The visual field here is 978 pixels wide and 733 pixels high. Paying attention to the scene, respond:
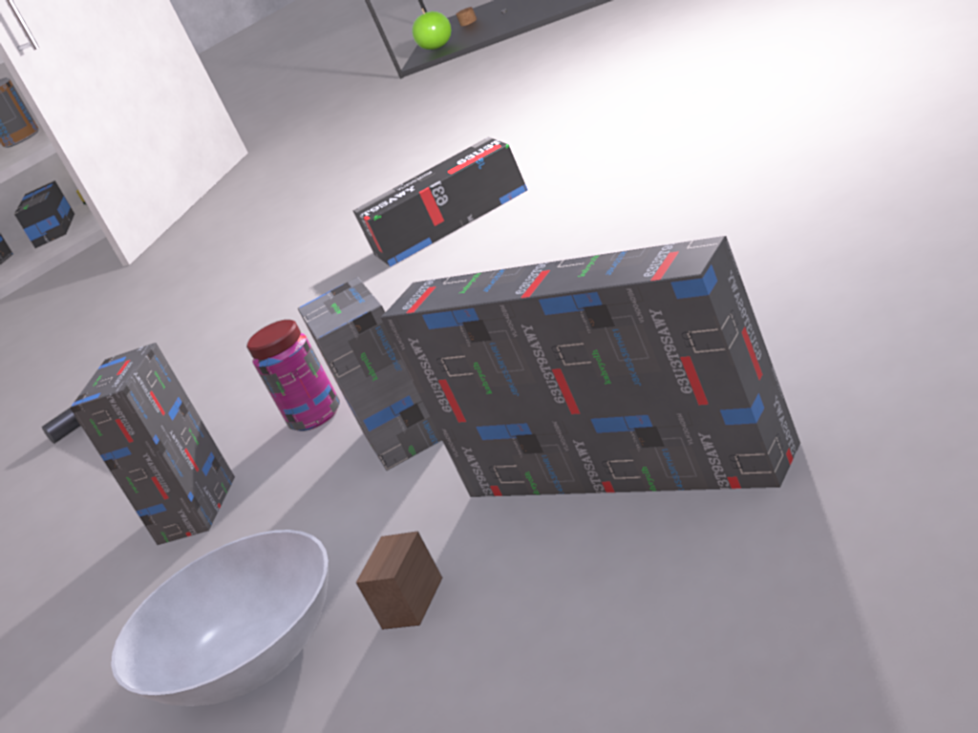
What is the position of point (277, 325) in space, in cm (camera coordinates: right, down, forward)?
(-21.9, -4.2, 140.6)

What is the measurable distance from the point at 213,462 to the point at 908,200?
0.732 meters

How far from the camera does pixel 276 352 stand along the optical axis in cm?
137.6

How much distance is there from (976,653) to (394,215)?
1.069 meters

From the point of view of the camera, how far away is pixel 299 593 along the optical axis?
1126 millimetres

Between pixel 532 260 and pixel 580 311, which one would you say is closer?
pixel 580 311

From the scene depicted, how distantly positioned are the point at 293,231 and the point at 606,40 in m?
0.627

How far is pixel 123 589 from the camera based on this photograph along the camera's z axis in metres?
1.285

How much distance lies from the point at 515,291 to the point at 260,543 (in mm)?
321

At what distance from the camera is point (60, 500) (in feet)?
4.996

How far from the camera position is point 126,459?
1.285 meters

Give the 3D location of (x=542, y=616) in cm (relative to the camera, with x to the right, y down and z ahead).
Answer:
(3.9, 18.2, 99.4)

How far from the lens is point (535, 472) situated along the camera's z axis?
3.679 feet

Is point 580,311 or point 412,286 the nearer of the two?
point 580,311

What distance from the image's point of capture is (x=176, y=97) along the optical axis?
2398 mm

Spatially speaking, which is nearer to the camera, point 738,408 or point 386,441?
point 738,408

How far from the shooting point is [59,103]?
7.038 feet
